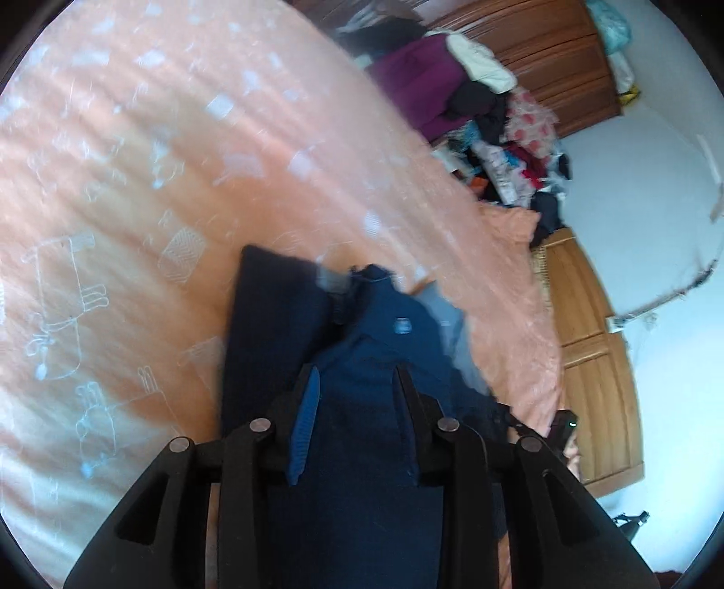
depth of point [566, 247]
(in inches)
55.7 in.
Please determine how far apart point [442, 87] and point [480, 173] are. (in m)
0.620 m.
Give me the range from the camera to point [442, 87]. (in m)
1.066 m.
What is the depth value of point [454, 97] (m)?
1.122 m.
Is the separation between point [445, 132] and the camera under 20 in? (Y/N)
N.
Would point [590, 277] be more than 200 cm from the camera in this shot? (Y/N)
N.
